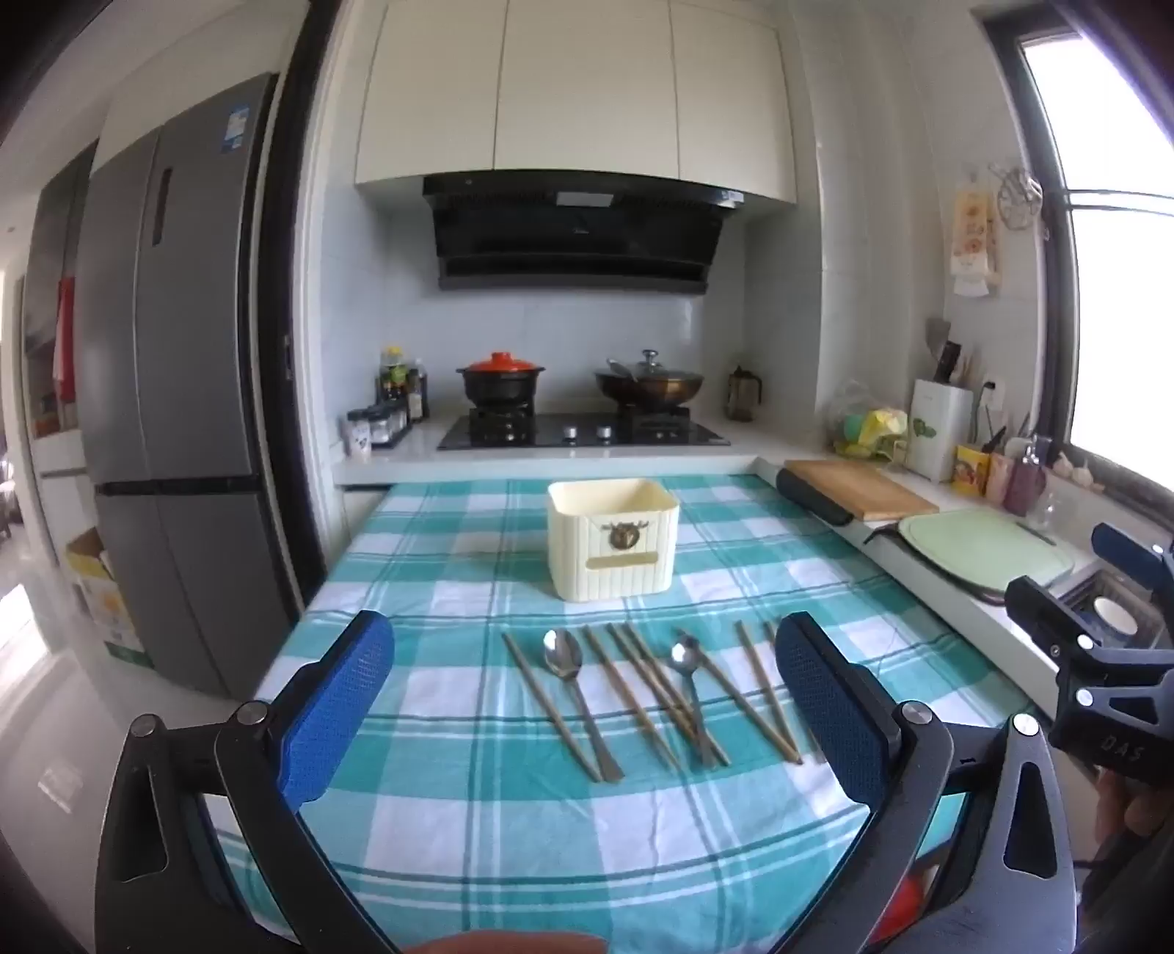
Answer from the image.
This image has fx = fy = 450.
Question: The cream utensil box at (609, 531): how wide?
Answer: 16.7 cm

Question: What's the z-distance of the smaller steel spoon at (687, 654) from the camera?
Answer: 46.2 cm

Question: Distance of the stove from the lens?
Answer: 120.9 cm

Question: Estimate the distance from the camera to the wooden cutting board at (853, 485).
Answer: 80.2 cm

